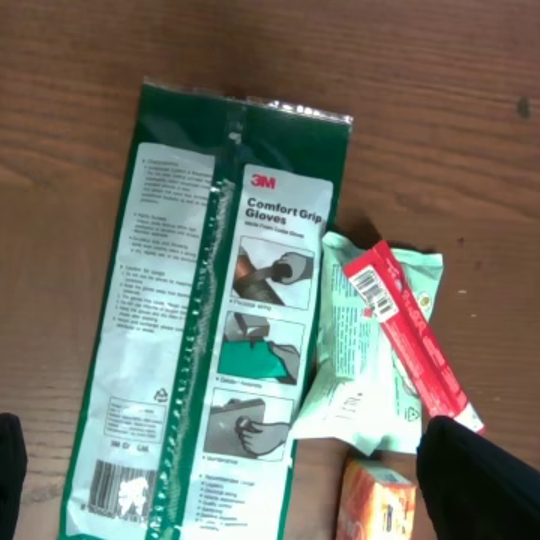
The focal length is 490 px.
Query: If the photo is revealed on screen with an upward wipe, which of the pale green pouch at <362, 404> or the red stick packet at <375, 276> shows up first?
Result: the pale green pouch
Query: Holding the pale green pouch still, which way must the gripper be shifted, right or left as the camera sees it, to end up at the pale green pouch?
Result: right
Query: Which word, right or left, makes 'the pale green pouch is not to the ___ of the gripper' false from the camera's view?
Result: right
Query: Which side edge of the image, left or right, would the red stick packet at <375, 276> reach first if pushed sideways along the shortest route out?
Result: right
